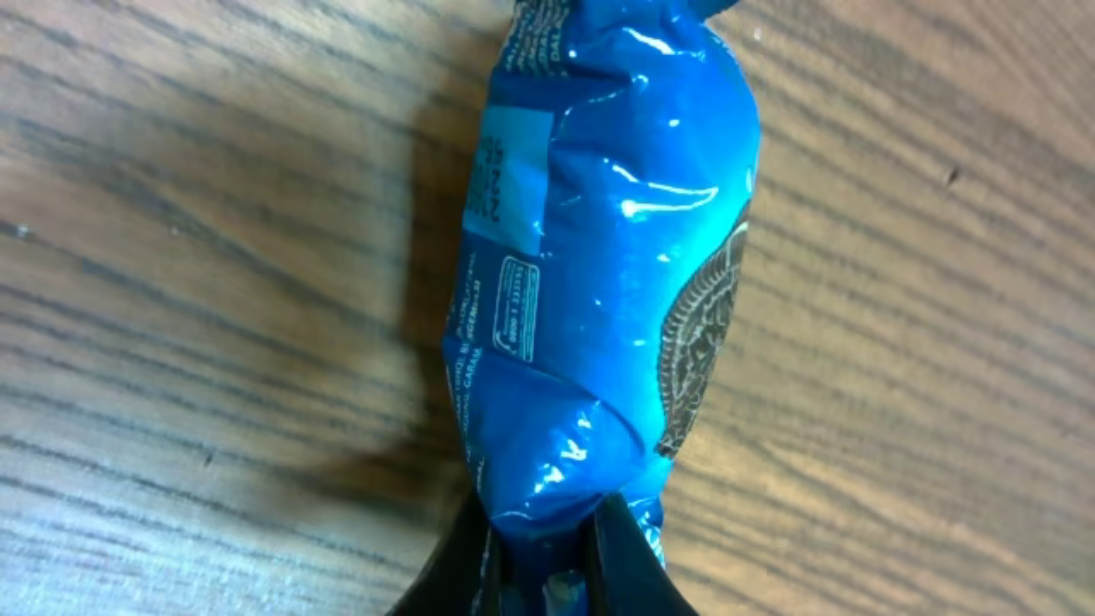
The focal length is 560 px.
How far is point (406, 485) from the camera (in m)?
0.108
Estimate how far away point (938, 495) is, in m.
0.164
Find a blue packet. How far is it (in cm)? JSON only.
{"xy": [609, 190], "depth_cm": 7.0}
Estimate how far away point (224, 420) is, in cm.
9.5
